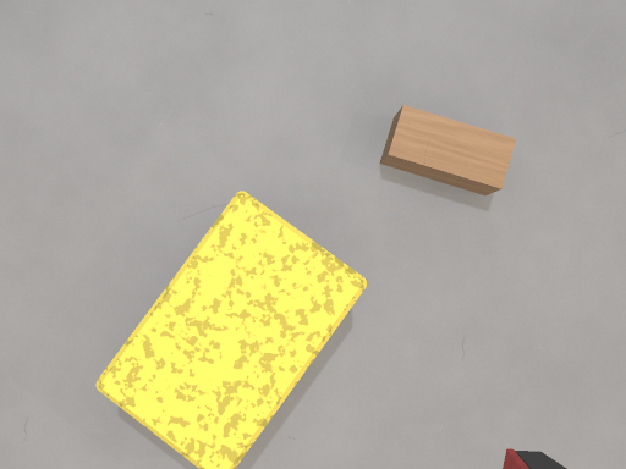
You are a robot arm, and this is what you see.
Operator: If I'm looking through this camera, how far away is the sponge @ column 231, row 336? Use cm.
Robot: 16.2 cm
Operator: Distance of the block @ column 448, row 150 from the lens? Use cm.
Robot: 19.9 cm
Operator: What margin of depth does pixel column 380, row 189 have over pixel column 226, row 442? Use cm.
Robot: 5.1 cm
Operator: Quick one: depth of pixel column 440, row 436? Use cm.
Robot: 19.9 cm
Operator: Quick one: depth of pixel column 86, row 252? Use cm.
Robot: 19.1 cm
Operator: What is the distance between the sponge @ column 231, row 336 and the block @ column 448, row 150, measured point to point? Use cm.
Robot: 11.0 cm
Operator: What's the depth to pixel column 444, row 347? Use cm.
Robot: 20.4 cm
